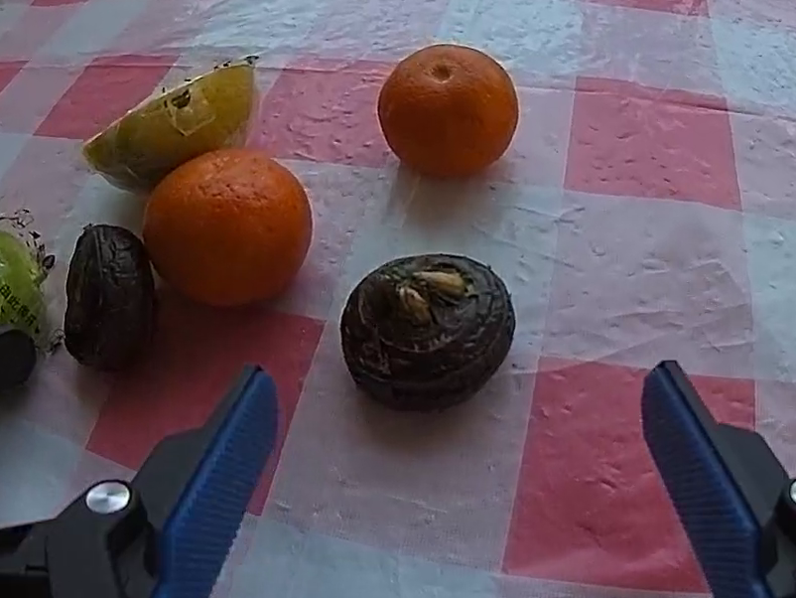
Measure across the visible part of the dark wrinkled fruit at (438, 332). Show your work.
Real size ~ 4.0 cm
Opposite edges: (340, 332), (513, 332)
Apparent size = 513 - 340 = 173 px
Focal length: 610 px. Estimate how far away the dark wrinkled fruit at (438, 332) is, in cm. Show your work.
Depth = focal length * real size / apparent size = 610 * 4.0 / 173 = 14.1 cm
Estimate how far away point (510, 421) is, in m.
0.139
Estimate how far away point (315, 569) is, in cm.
11.8
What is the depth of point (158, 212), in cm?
14.2
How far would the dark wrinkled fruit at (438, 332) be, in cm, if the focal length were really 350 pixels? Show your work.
Depth = focal length * real size / apparent size = 350 * 4.0 / 173 = 8.1 cm
